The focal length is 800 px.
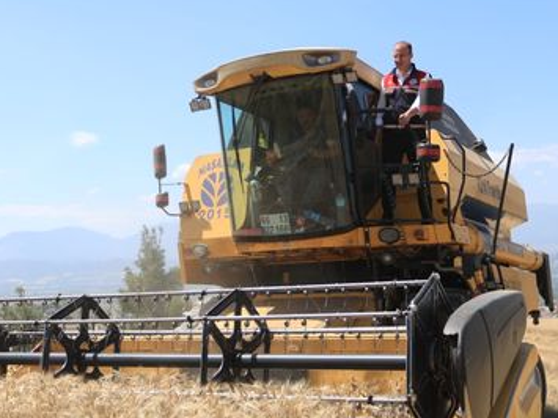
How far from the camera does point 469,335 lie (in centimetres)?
372

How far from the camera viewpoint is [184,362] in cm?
438

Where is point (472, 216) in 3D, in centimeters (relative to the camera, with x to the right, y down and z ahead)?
(175, 7, 749)

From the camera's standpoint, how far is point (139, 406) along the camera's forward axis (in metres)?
3.43

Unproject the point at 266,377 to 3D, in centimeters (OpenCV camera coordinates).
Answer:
(-8, 101, 475)

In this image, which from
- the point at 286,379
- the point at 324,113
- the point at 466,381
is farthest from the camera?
the point at 324,113

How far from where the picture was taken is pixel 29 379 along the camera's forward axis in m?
4.00

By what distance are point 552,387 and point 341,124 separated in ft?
22.1

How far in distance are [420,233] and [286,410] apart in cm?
289

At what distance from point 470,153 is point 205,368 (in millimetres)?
4508

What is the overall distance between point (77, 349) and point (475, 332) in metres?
2.47

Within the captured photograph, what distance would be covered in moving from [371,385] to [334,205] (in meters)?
2.14

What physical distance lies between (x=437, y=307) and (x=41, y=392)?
1976 millimetres

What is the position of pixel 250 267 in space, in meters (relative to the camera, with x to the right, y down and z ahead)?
(-0.26, 0.54, 7.30)

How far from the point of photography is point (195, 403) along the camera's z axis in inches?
138

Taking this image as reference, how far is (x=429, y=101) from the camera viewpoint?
16.6 ft

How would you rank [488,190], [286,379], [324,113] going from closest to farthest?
[286,379] → [324,113] → [488,190]

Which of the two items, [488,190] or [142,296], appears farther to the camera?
[488,190]

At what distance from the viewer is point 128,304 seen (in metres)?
5.71

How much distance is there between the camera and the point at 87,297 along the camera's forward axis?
5.57 metres

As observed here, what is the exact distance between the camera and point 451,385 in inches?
150

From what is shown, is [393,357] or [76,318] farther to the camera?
[76,318]
